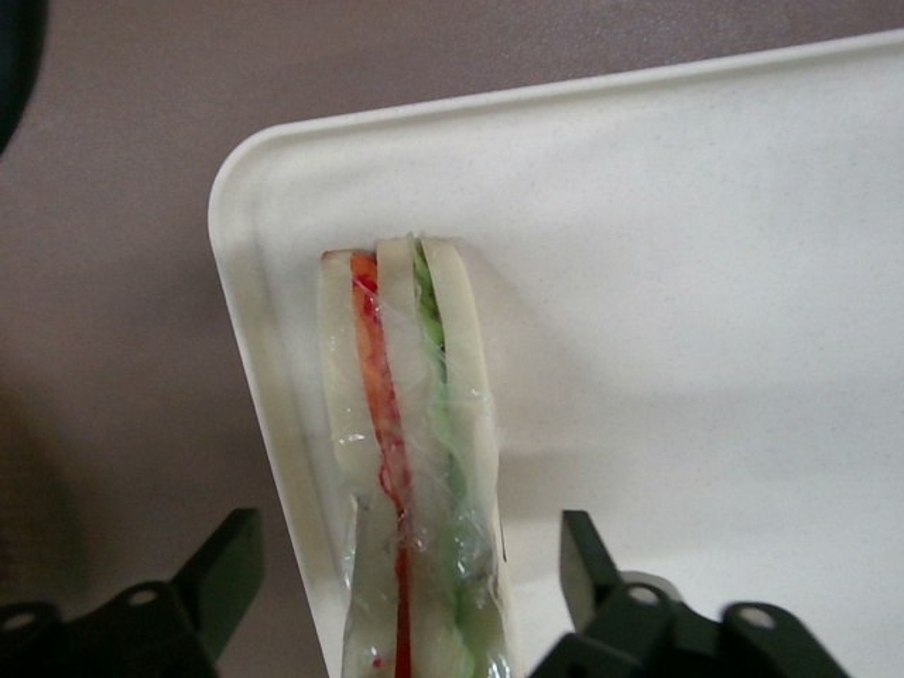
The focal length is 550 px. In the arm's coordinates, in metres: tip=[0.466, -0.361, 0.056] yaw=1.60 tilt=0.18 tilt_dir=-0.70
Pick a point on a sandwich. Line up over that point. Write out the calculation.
Sandwich: at (410, 468)
Going straight down, the gripper lands at: (415, 521)
Error right in the picture ≈ -0.002 m
Error up in the picture ≈ 0.017 m
Picture right, in the arm's axes = (cos(yaw), sin(yaw)) = (cos(1.60), sin(1.60)) = (-0.029, 1.000)
Picture up, in the arm's axes = (-sin(yaw), cos(yaw)) = (-1.000, -0.029)
Move = error right · picture right + error up · picture up = -0.002 · (-0.029, 1.000) + 0.017 · (-1.000, -0.029) = (-0.017, -0.002) m
Target = tip + move = (0.466, -0.361) + (-0.017, -0.002) = (0.449, -0.363) m
Distance to move = √((-0.017)² + (-0.002)²) = 0.017 m
Lined up already (within 0.02 m)? 0.017 < 0.02, so yes
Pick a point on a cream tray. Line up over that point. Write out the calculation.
Cream tray: at (680, 281)
Going straight down, the gripper lands at: (415, 521)
Error right in the picture ≈ 0.084 m
Error up in the picture ≈ 0.063 m
Picture right, in the arm's axes = (cos(yaw), sin(yaw)) = (cos(1.60), sin(1.60)) = (-0.029, 1.000)
Picture up, in the arm's axes = (-sin(yaw), cos(yaw)) = (-1.000, -0.029)
Move = error right · picture right + error up · picture up = 0.084 · (-0.029, 1.000) + 0.063 · (-1.000, -0.029) = (-0.065, 0.082) m
Target = tip + move = (0.466, -0.361) + (-0.065, 0.082) = (0.401, -0.279) m
Distance to move = √((-0.065)² + 0.082²) = 0.105 m
Lined up already (within 0.02 m)? 0.105 ≥ 0.02, so no
